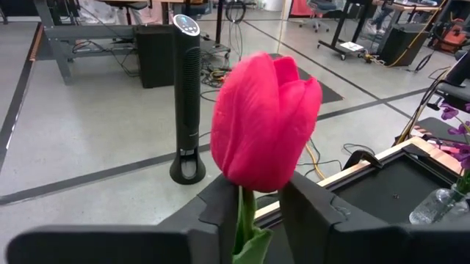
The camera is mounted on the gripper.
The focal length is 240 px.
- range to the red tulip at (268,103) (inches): 3
